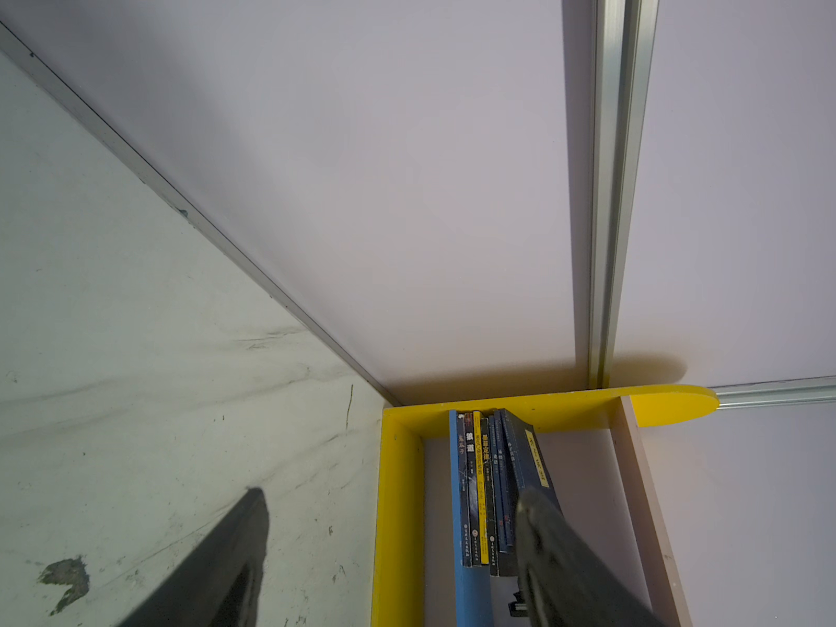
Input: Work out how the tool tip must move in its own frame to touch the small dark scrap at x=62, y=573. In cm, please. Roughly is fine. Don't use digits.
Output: Left by twenty-one centimetres, down by fifteen centimetres, forward by seven centimetres.
